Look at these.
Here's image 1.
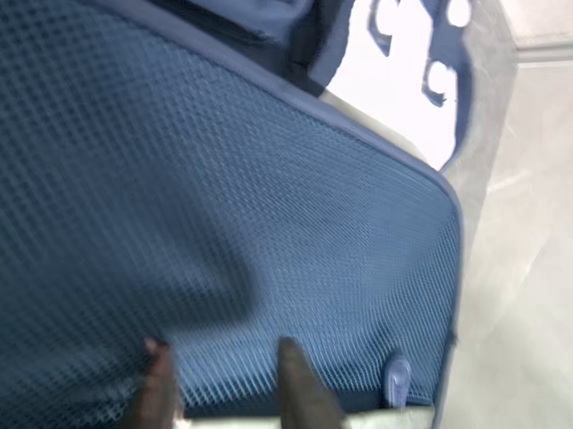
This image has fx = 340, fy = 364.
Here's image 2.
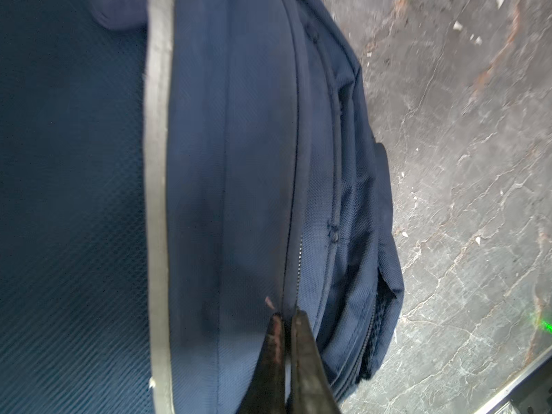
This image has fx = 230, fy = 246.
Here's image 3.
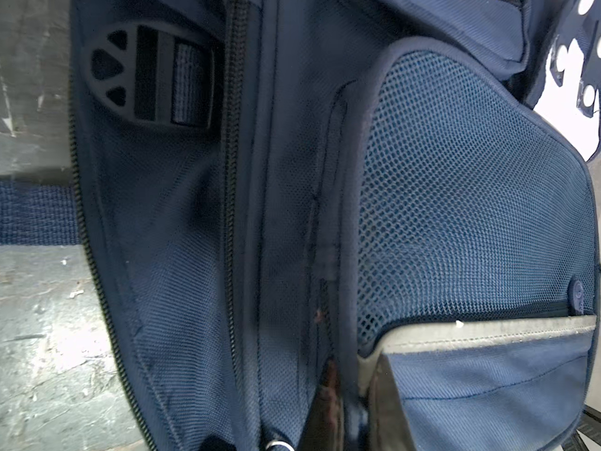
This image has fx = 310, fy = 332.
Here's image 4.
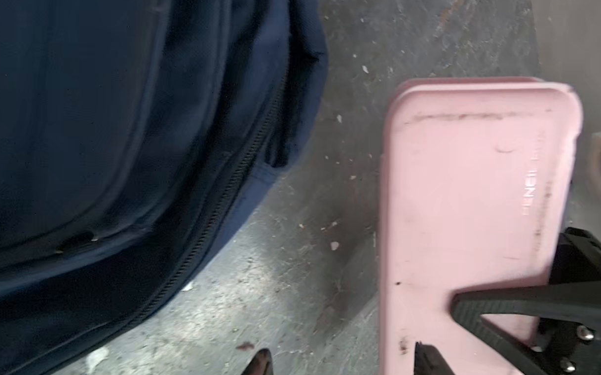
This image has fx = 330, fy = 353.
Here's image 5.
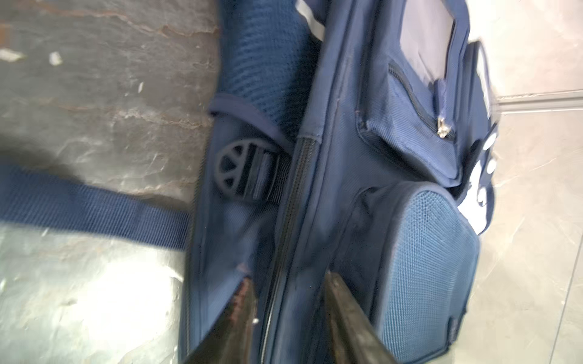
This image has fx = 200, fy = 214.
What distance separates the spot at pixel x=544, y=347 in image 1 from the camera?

25.4 inches

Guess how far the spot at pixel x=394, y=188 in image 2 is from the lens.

8.1 inches

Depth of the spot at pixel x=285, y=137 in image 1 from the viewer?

4.1 inches

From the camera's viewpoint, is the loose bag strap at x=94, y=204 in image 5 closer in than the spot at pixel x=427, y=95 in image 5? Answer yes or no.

Yes

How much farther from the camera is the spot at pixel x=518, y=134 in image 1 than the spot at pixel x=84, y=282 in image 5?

22.4 inches

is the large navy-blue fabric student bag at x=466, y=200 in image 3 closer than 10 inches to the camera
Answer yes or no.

Yes

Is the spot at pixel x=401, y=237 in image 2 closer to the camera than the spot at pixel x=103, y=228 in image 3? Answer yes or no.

No

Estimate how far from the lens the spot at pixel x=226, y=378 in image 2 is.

4.8 inches

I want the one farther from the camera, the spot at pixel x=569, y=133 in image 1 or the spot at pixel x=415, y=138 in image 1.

The spot at pixel x=569, y=133 in image 1

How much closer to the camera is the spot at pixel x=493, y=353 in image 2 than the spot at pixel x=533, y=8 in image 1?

12.5 inches

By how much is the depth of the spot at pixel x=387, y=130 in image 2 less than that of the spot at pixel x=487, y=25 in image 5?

7.2 inches

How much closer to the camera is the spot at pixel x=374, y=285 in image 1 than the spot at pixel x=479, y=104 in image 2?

1.7 inches

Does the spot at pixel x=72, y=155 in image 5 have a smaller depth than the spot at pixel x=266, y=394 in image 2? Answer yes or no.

No

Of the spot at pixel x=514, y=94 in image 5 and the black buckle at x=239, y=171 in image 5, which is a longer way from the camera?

The spot at pixel x=514, y=94 in image 5

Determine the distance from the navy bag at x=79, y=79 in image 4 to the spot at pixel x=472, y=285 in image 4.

7.5 inches

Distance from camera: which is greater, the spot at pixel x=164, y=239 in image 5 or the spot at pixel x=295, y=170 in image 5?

The spot at pixel x=164, y=239 in image 5

